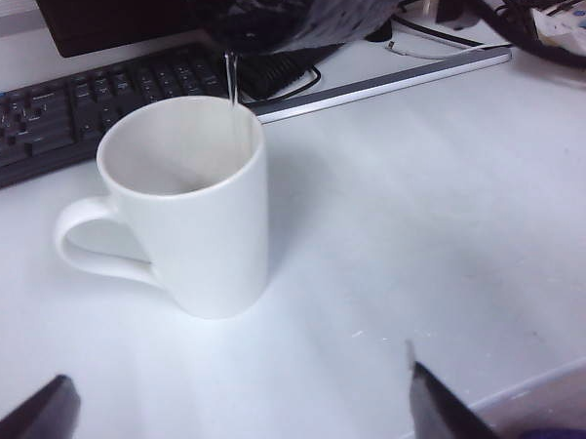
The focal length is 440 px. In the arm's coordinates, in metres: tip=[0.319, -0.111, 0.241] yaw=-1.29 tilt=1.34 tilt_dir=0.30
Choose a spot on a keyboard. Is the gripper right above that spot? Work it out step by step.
Keyboard: at (70, 106)
Going straight down, the gripper lands: below the picture
Offset right in the picture: about -0.208 m
Offset up in the picture: about 0.339 m
Picture right, in the arm's axes = (cos(yaw), sin(yaw)) = (cos(-1.29), sin(-1.29)) = (0.277, -0.961)
Picture up, in the arm's axes = (-sin(yaw), cos(yaw)) = (0.961, 0.277)
Move = offset right * picture right + offset up * picture up = -0.208 * (0.277, -0.961) + 0.339 * (0.961, 0.277) = (0.268, 0.294) m
New position = tip + move = (0.319, -0.111) + (0.268, 0.294) = (0.587, 0.183) m
Length of the move = sqrt(0.268^2 + 0.294^2) = 0.398 m
Lined up (within 0.02 m)? 0.398 >= 0.02, so no
